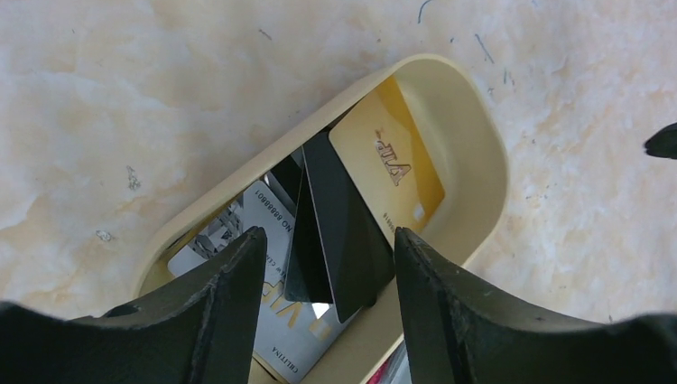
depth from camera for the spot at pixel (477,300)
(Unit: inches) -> Approximately 3.3 in
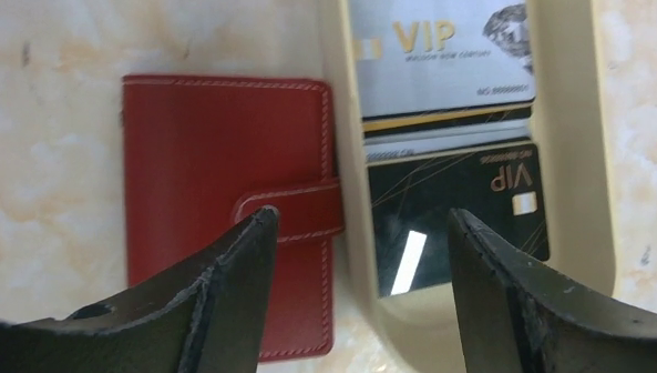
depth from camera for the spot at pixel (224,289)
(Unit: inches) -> Approximately 3.8 in
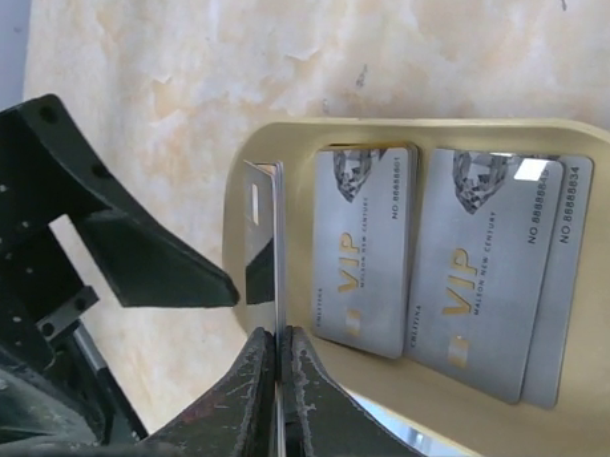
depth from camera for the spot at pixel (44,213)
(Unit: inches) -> Approximately 9.4 in
